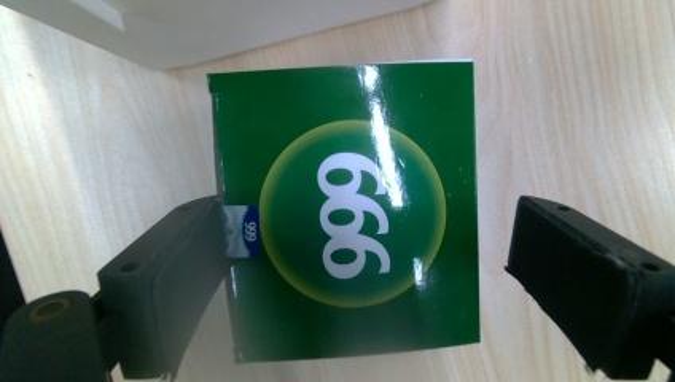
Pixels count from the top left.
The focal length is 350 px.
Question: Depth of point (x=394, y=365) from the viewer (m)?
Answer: 0.183

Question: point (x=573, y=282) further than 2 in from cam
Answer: Yep.

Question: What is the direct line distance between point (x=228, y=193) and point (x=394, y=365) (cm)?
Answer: 14.0

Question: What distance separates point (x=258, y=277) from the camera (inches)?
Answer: 4.0

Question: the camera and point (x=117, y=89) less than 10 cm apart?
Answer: Nope.

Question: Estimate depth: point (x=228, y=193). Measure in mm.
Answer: 98

